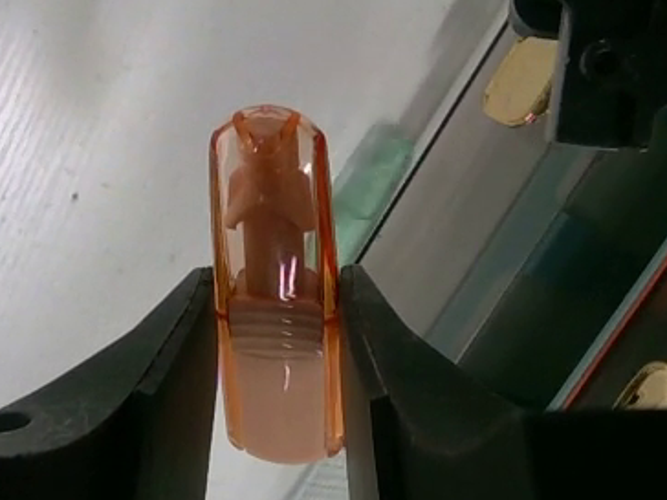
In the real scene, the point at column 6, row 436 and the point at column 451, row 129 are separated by 0.280 metres, point to point.
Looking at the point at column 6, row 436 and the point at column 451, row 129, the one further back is the point at column 451, row 129.
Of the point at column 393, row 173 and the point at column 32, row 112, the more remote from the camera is the point at column 393, row 173.
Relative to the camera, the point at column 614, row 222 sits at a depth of 0.419 metres.
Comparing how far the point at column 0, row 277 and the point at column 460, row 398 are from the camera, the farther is the point at column 0, row 277.
